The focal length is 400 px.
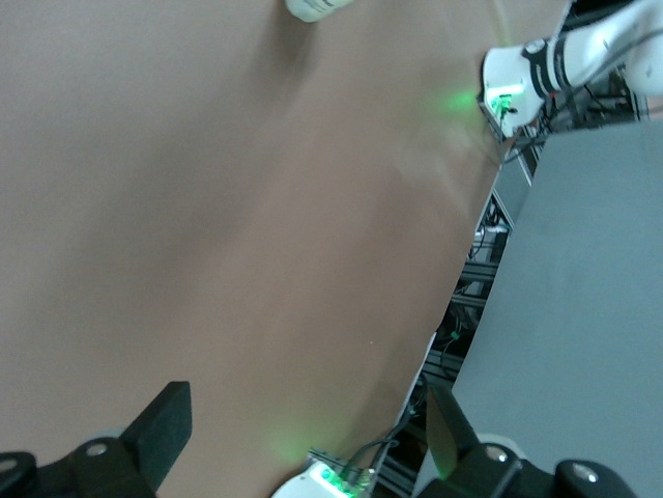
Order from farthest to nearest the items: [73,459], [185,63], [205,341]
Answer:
[205,341] > [185,63] > [73,459]

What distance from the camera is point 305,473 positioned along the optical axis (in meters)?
0.66

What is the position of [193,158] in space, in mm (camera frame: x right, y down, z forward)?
(-179, -121, 507)

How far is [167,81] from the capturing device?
478 mm

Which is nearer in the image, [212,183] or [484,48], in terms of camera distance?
[212,183]

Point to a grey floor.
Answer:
(580,300)

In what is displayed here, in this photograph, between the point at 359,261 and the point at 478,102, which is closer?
the point at 359,261

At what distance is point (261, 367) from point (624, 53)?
0.91m

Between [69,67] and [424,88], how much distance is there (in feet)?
2.07

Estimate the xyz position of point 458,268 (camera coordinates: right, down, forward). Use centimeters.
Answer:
(29.5, 3.5, 95.8)

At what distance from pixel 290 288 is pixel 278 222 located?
10.5 cm

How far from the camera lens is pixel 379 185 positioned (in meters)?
0.75

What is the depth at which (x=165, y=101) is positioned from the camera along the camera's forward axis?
0.48 meters

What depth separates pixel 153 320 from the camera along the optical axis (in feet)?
1.60

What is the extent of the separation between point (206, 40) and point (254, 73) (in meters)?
0.07

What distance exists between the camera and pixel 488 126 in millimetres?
1012

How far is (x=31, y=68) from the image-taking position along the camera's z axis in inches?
15.44

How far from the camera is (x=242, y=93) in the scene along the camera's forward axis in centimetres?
54.7
